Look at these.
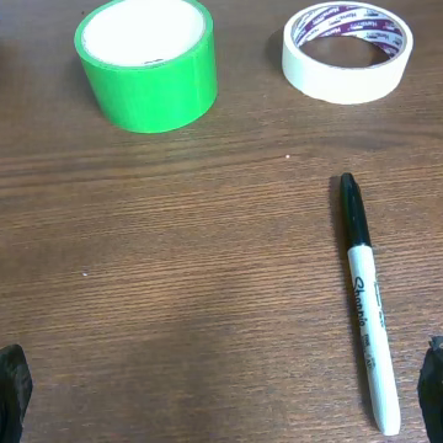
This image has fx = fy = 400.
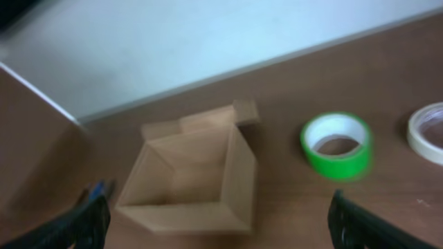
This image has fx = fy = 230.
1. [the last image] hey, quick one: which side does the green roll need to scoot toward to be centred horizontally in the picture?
Left
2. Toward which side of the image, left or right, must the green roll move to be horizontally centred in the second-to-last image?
Right
